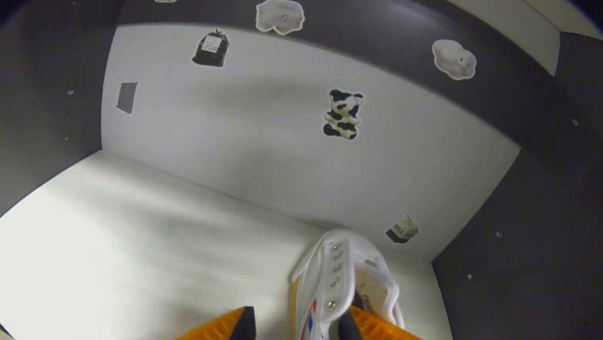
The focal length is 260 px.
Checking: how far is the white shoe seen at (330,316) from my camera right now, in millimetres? 113 mm.
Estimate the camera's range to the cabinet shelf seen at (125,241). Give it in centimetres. 17.8 cm.
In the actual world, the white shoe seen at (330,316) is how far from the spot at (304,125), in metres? 0.191 m.
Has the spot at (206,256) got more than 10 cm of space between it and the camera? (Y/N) Y.
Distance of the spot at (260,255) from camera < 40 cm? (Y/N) Y.
